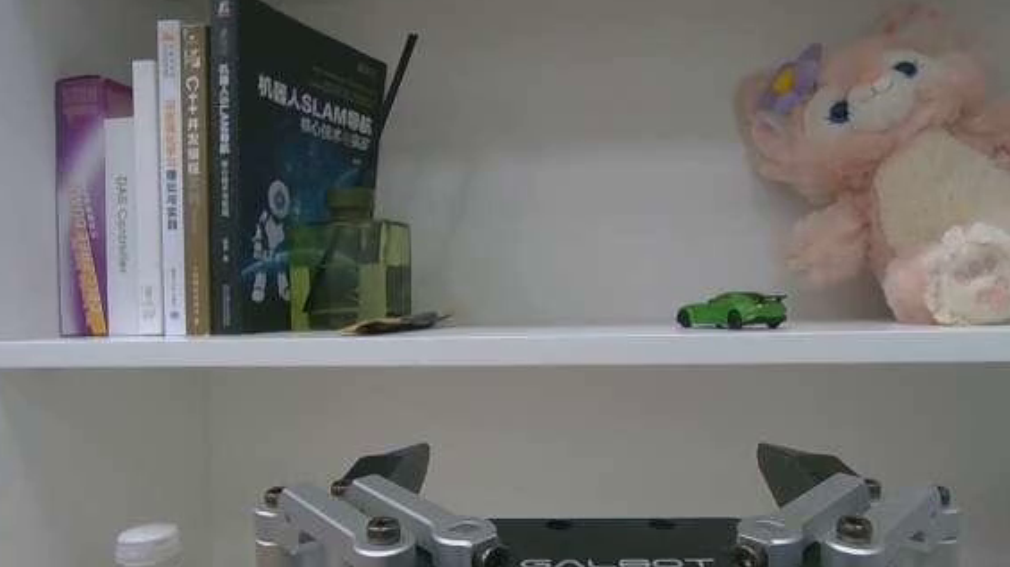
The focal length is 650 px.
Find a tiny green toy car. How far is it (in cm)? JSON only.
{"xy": [733, 310], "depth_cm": 44.6}
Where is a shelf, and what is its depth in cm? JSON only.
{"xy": [556, 344], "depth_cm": 42.3}
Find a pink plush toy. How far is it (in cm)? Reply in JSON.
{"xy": [932, 179], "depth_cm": 51.2}
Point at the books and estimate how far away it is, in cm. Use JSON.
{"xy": [218, 172], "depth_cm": 51.2}
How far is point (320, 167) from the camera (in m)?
0.603
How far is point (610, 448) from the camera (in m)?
0.662
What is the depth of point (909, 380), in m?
0.619
